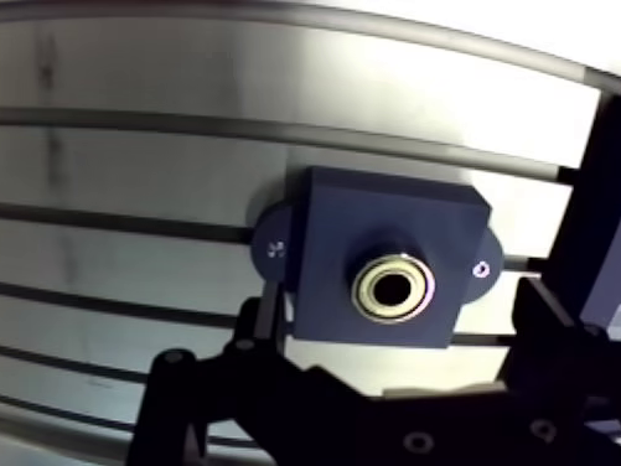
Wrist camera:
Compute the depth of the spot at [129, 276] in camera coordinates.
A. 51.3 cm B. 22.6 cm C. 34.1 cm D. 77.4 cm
B.
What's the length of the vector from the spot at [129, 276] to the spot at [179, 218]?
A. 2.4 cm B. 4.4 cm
B.
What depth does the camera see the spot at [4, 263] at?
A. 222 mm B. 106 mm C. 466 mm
A.
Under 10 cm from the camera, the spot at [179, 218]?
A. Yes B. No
B.
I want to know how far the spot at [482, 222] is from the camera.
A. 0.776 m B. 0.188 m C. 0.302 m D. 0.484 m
B.
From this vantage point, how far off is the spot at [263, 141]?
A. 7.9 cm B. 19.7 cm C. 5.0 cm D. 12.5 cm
B.
